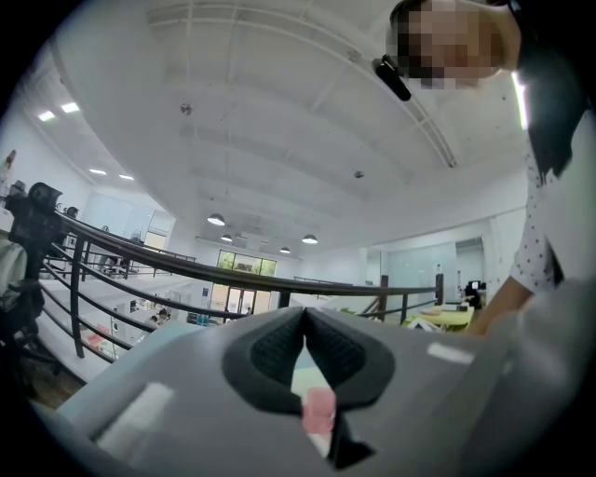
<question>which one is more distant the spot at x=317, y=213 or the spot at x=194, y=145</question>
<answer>spot at x=317, y=213</answer>
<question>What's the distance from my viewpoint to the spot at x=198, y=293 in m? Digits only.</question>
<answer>6.16</answer>
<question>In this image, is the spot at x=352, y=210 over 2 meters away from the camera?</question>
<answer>yes</answer>
